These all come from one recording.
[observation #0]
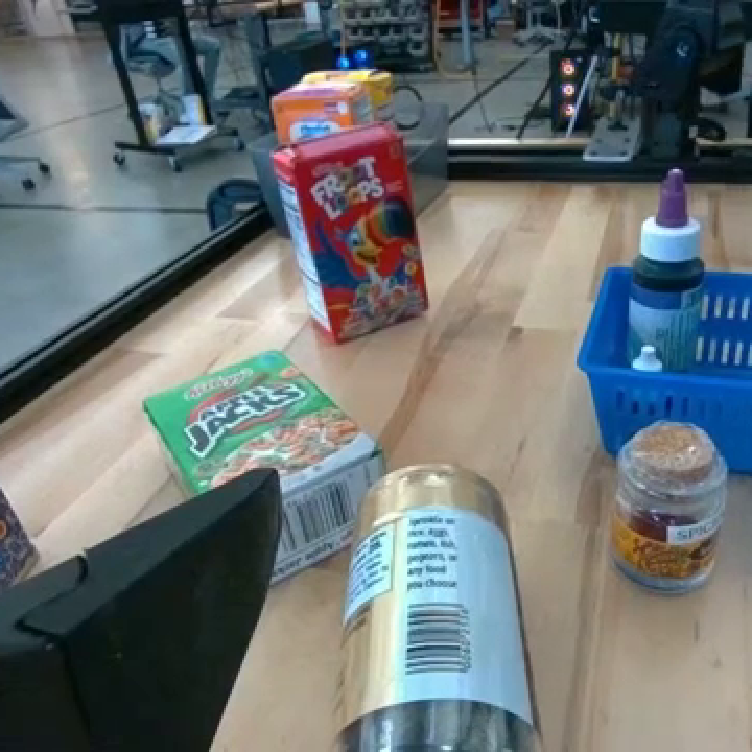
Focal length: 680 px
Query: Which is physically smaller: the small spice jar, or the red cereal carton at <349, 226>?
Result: The small spice jar
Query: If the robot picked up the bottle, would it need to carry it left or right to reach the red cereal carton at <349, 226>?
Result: Left
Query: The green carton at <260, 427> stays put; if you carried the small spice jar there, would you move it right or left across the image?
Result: Left
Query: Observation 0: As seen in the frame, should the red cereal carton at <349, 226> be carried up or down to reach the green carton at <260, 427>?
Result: Down
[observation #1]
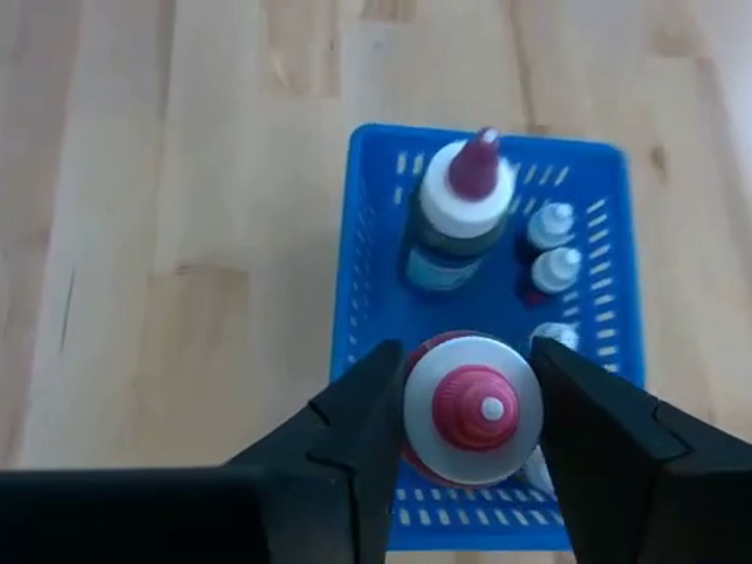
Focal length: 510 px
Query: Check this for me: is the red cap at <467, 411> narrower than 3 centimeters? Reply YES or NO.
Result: YES
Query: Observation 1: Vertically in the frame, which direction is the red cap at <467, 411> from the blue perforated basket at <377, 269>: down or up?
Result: Down
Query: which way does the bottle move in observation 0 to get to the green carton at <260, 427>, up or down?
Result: Down
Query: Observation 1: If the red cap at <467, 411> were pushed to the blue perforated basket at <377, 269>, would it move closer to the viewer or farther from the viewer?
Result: Farther
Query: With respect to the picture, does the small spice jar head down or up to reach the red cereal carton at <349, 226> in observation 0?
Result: Up
